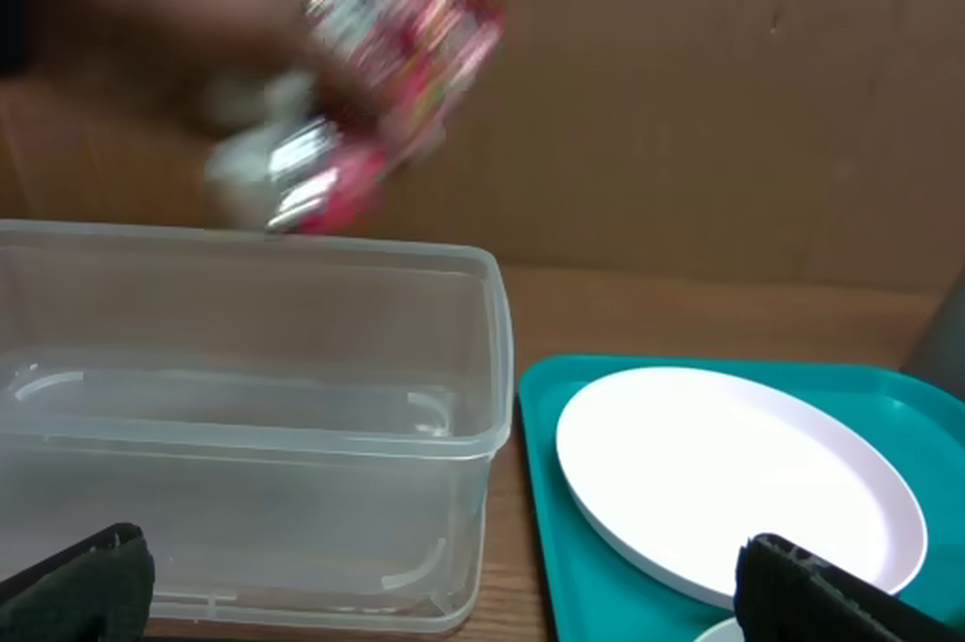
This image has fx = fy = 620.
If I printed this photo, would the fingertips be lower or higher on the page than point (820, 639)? Higher.
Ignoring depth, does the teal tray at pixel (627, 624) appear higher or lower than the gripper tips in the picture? Lower.
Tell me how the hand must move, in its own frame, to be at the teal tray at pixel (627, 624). 8.0 cm right, 15.9 cm down and 11.7 cm forward.
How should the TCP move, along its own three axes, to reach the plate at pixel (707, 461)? 15.3 cm right, 15.0 cm down and 22.3 cm forward.
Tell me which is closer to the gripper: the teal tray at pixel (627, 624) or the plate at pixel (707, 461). The teal tray.
